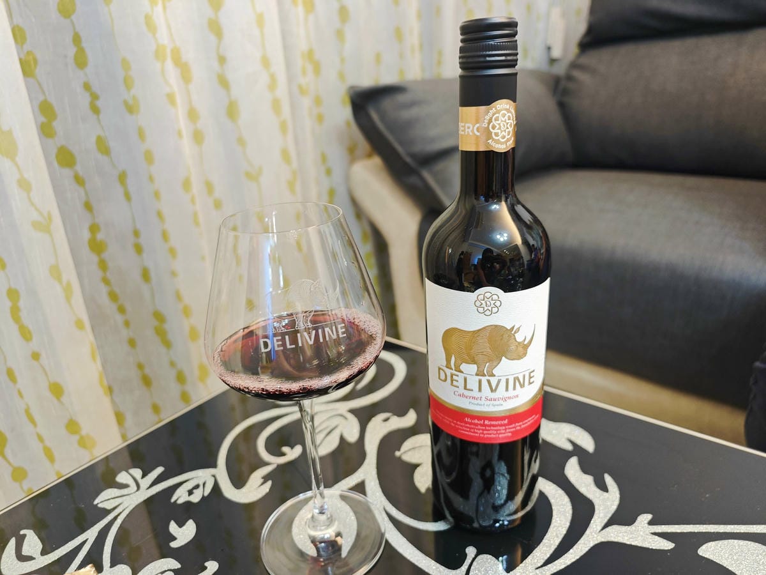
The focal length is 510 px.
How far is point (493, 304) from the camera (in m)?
0.28
